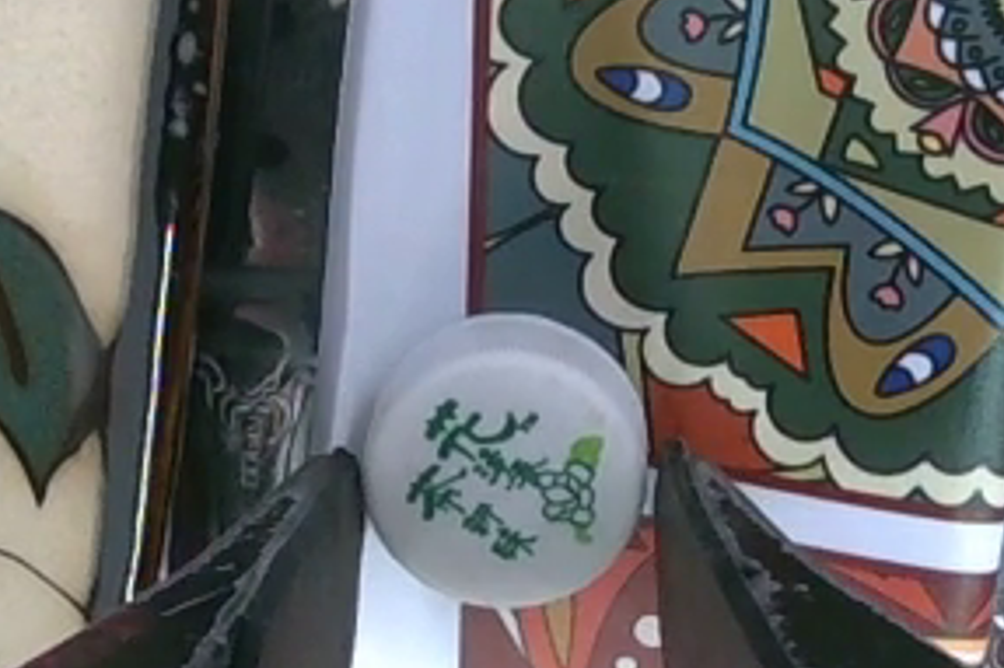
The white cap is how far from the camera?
~13.9 cm.
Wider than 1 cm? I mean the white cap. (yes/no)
Yes.
